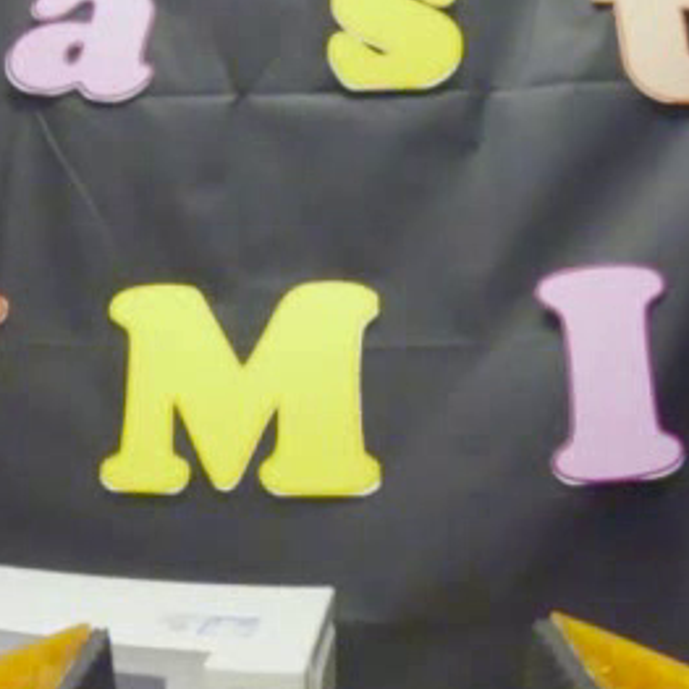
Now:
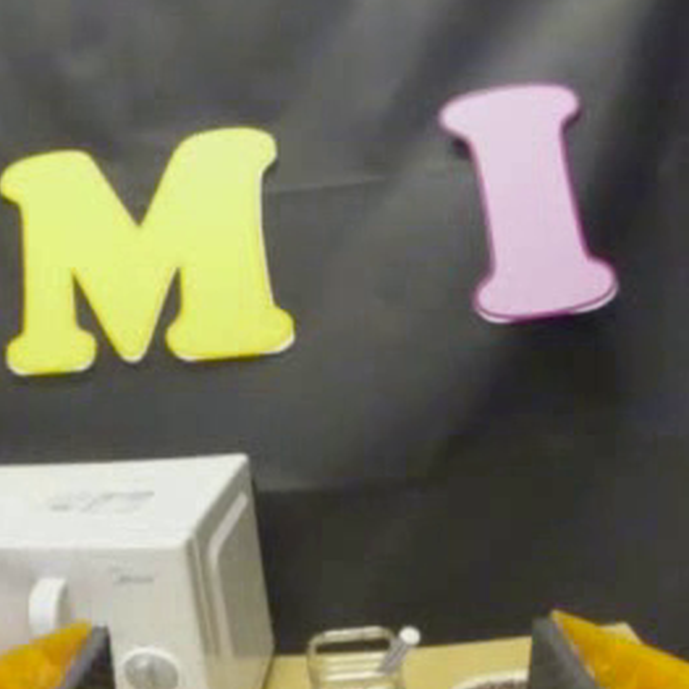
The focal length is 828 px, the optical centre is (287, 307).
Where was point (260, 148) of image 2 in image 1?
[365, 303]
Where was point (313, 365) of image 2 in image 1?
[395, 509]
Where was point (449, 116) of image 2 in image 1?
[544, 290]
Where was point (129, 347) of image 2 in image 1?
[222, 476]
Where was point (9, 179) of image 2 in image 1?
[119, 303]
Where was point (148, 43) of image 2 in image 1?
[265, 187]
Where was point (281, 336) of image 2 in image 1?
[368, 481]
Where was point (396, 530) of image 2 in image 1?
[462, 664]
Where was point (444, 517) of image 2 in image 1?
[500, 654]
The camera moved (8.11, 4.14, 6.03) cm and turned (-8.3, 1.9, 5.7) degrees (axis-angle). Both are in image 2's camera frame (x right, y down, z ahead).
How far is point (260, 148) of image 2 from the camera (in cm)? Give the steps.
In image 1: (365, 303)
Lens distortion: too large to triangulate
Depth ≈ 85.4 cm
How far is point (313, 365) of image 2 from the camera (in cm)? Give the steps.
In image 1: (395, 509)
Lens distortion: too large to triangulate
Depth ≈ 83.8 cm
